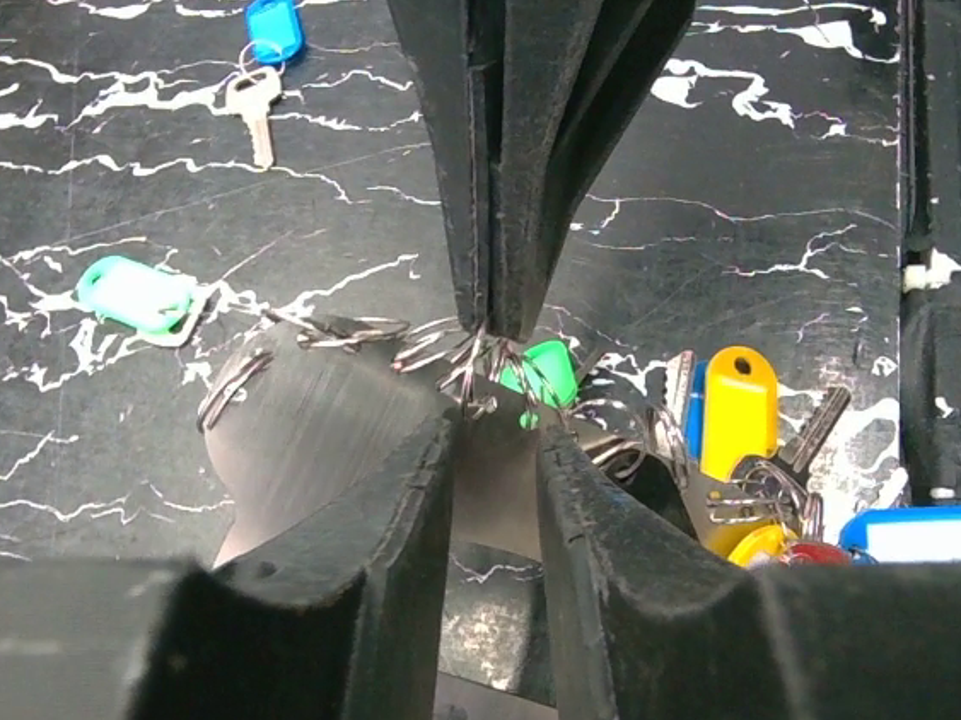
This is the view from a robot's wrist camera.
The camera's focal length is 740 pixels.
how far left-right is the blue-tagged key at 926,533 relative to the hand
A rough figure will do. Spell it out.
Eleven centimetres right.
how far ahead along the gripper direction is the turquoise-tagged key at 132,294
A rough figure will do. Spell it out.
Ten centimetres.
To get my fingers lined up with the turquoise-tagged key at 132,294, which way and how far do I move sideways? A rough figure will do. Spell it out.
Thirteen centimetres left.
